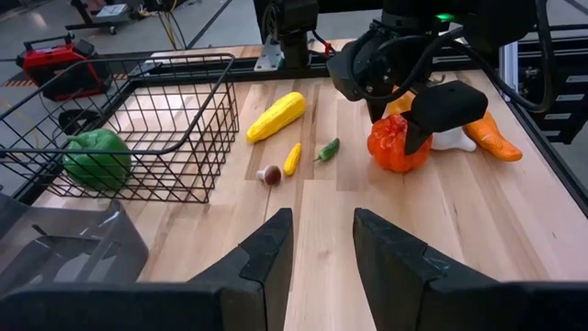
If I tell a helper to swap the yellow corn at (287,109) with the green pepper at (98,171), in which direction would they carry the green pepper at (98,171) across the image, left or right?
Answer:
right
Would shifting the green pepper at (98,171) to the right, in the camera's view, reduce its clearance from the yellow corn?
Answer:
yes
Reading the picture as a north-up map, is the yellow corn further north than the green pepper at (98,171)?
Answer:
yes
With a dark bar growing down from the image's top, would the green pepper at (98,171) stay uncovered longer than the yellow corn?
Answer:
yes
